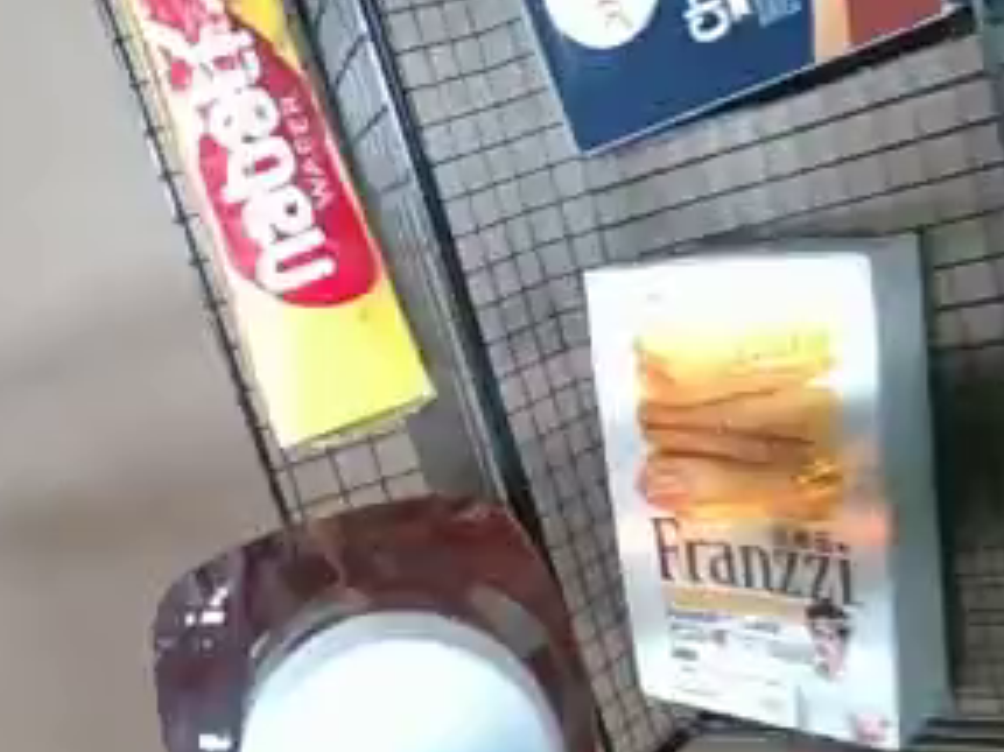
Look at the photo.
| the white-and-orange packet at (767, 494) major axis length | 16.1 centimetres |
| the white-and-orange packet at (767, 494) or the yellow-and-red packet at (232, 145) farther away | the white-and-orange packet |
| the white-and-orange packet at (767, 494) aperture needed | 10.3 centimetres |
